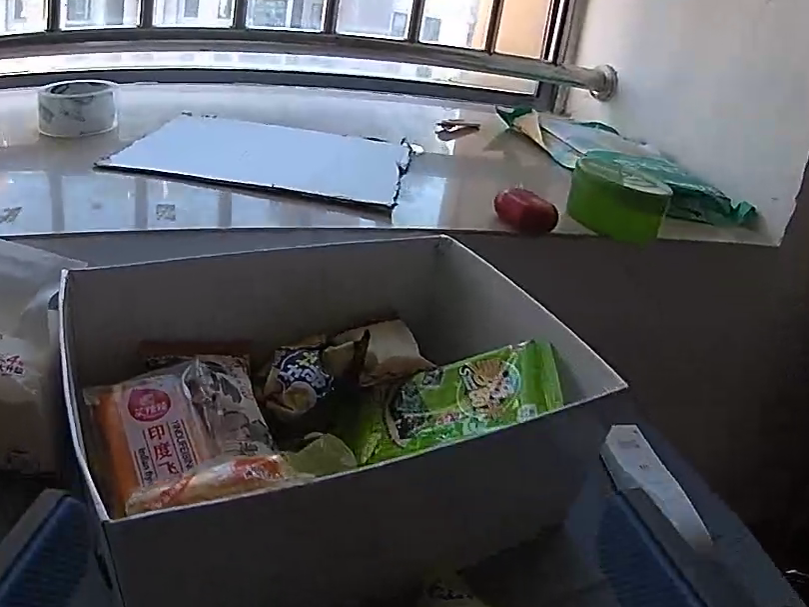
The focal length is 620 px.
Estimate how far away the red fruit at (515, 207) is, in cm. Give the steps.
Actual span ≈ 5.7 cm
Opposite edges: (496, 195), (551, 229)
Apparent span = √((551 - 496)² + (229 - 195)²) = 65 px
Depth = focal length × actual span / apparent span = 620 × 5.7 / 65 = 54.4 cm
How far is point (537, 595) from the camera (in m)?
0.33
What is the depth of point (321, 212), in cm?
48.6
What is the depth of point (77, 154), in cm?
55.0
